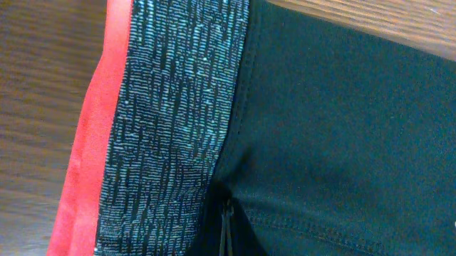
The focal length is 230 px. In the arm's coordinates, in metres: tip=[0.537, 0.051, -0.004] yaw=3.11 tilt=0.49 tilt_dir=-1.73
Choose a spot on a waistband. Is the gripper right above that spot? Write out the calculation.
Waistband: pixel (171, 121)
Going straight down, the gripper lands at: (226, 205)
Offset right in the picture: about -0.023 m
Offset up in the picture: about 0.036 m
Picture right, in the arm's axes = (cos(yaw), sin(yaw)) = (cos(3.11), sin(3.11)) = (-1.000, 0.032)
Picture up, in the arm's axes = (-sin(yaw), cos(yaw)) = (-0.032, -1.000)
Move = offset right * picture right + offset up * picture up = -0.023 * (-1.000, 0.032) + 0.036 * (-0.032, -1.000) = (0.022, -0.037) m
Goal = tip + move = (0.537, 0.051) + (0.022, -0.037) = (0.559, 0.014) m
Distance to move = sqrt(0.022^2 + (-0.037)^2) = 0.043 m
Lined up (within 0.02 m)? 0.043 >= 0.02, so no
